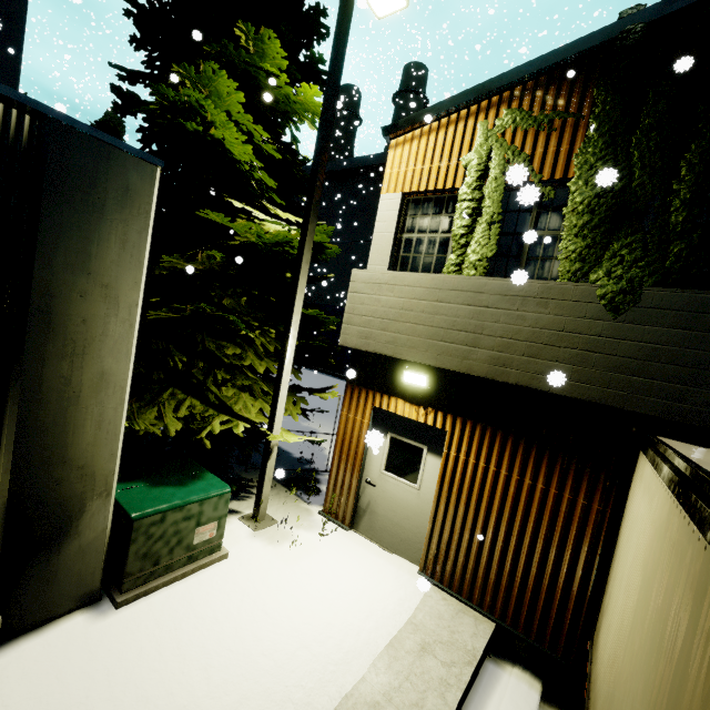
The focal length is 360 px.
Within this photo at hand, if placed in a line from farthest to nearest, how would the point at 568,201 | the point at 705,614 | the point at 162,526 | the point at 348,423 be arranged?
the point at 348,423 > the point at 568,201 > the point at 162,526 > the point at 705,614

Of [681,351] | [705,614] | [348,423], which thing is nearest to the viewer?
[705,614]

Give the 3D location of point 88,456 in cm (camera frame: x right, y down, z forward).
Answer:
(-289, 110, 385)

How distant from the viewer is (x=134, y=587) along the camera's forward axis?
4.38 meters

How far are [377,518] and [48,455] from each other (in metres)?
5.12

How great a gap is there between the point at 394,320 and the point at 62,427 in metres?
4.76

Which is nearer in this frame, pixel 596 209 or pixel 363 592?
pixel 596 209

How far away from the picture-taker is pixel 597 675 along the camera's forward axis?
3.44 metres

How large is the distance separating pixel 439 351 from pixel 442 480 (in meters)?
2.14

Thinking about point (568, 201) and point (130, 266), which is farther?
point (568, 201)

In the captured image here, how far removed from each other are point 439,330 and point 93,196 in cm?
471

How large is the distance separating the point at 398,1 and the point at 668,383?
25.4 ft

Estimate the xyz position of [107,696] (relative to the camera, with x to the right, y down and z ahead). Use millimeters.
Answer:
(-2286, 3146, 3273)

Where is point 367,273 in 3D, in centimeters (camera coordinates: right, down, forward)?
(24, -154, 670)

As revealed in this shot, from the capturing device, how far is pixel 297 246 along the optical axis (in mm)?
6086

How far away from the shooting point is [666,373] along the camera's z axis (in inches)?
163

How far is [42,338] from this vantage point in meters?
3.36

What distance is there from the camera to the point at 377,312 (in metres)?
6.53

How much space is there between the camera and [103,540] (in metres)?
4.14

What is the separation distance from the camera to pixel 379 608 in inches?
193

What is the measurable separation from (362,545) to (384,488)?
42.9 inches

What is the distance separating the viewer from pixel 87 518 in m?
3.96
